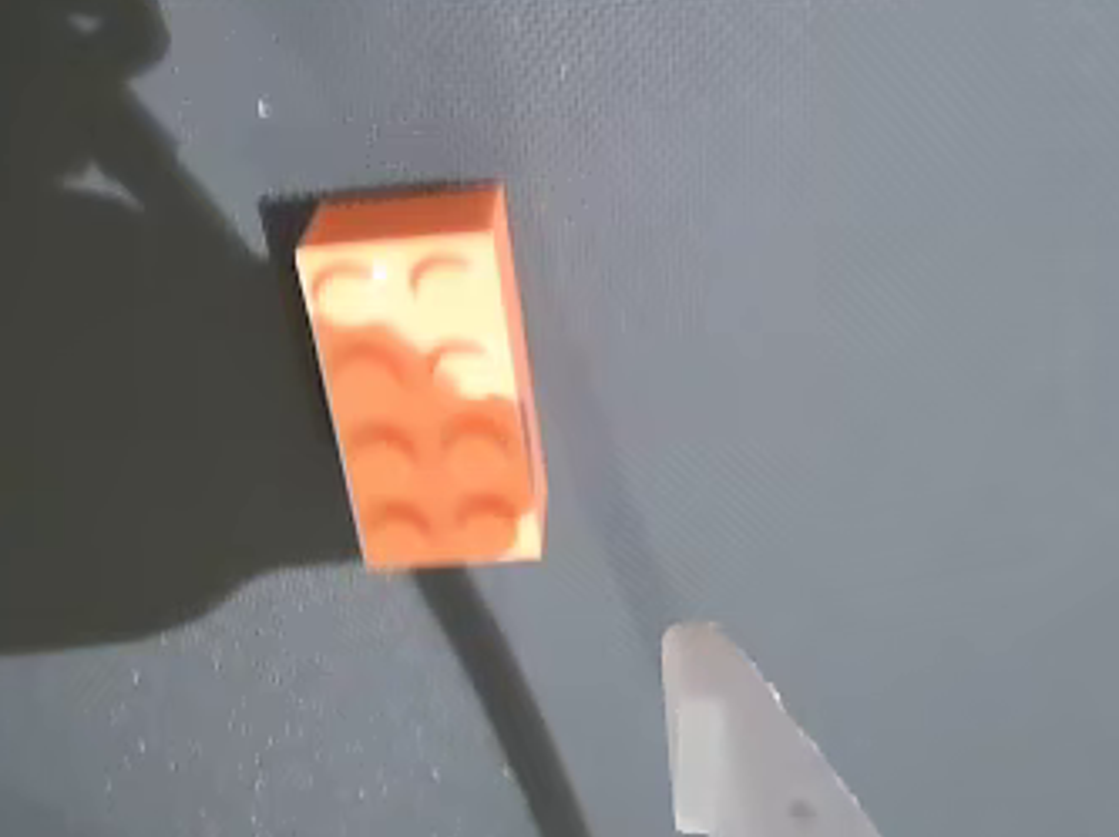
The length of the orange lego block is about 34 mm.
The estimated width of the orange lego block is 18 mm.
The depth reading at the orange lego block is 98 mm.
